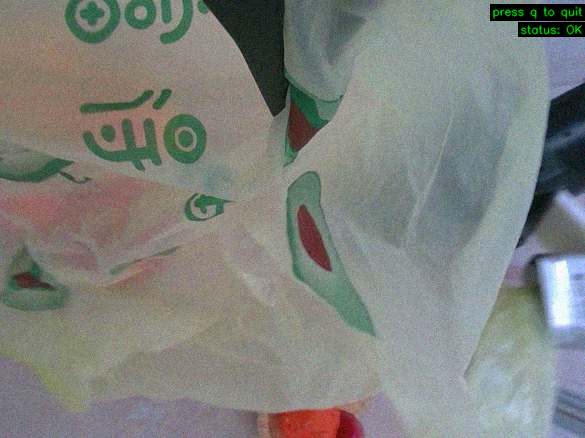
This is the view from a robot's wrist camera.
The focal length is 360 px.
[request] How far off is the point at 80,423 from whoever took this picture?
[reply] 26.6 centimetres
